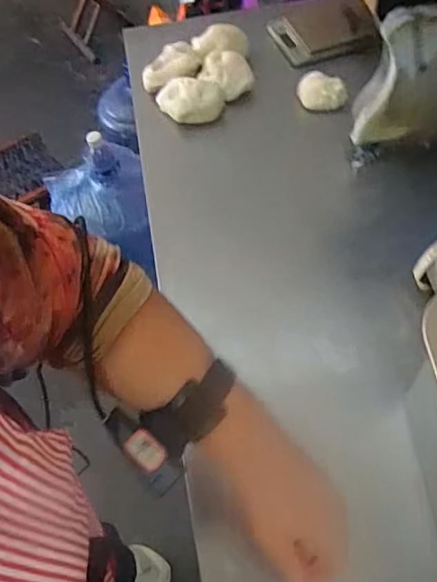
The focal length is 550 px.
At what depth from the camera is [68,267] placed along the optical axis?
34.7 cm

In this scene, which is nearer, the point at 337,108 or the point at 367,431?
the point at 367,431

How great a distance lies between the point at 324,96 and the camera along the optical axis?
2.583 ft

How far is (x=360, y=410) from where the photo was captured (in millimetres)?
605

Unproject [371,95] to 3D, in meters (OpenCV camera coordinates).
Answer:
(0.179, -0.229, 0.681)

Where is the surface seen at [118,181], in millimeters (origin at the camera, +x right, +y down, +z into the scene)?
(-224, -242, 1227)

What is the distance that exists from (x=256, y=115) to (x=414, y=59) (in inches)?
8.78

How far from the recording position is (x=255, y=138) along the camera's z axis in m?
0.787

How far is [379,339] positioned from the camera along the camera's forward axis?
635mm

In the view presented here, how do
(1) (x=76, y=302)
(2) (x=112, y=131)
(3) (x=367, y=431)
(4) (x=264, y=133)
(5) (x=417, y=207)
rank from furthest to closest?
(2) (x=112, y=131)
(4) (x=264, y=133)
(5) (x=417, y=207)
(3) (x=367, y=431)
(1) (x=76, y=302)

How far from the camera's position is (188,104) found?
30.17 inches

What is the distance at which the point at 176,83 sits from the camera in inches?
31.04

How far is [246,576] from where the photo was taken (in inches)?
19.64

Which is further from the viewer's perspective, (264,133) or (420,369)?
(264,133)

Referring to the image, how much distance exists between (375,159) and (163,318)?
47.9 cm

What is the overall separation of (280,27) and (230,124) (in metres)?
0.209

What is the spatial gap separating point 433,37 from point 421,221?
194 mm

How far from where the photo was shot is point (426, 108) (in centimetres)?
70.6

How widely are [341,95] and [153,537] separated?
956 mm

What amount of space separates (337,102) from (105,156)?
0.589 meters

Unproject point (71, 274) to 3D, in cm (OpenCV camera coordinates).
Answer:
(-9.6, -1.1, 35.2)

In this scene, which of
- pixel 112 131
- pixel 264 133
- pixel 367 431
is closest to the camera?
pixel 367 431
